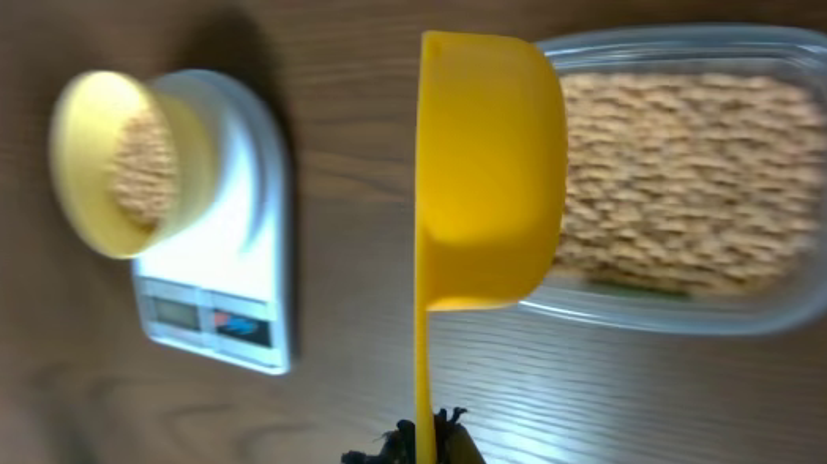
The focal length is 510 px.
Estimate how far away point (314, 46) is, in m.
0.341
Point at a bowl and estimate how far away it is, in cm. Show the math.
Location: (106, 97)
Edges: (85, 72), (168, 237)
Apparent size = √((168 - 85)² + (237 - 72)²) = 185 px
Real size ≈ 11.7 cm
Depth = focal length · real size / apparent size = 510 · 11.7 / 185 = 32.3 cm
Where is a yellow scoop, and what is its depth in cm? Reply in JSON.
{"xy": [491, 134], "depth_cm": 10.0}
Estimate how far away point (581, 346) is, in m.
0.304
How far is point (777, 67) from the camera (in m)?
0.195
